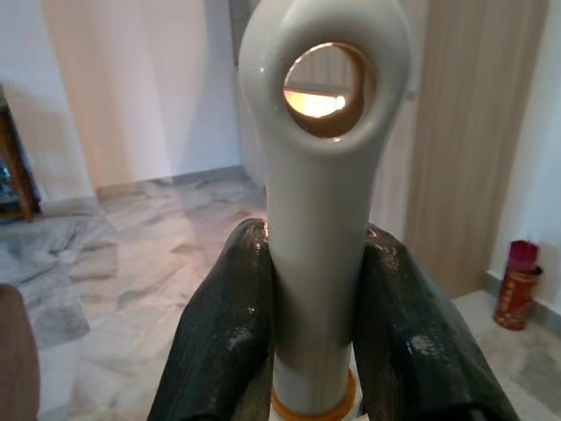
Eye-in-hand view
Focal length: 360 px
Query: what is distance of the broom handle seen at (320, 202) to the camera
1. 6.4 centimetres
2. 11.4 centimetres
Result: 1. 6.4 centimetres
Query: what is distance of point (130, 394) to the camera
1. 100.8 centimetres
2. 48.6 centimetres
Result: 1. 100.8 centimetres
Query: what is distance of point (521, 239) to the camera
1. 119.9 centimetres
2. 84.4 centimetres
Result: 1. 119.9 centimetres
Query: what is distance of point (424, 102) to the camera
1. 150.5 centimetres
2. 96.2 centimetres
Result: 2. 96.2 centimetres
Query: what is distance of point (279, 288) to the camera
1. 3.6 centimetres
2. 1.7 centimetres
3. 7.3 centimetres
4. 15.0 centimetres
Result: 3. 7.3 centimetres
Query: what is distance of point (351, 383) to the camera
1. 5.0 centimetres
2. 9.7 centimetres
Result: 2. 9.7 centimetres
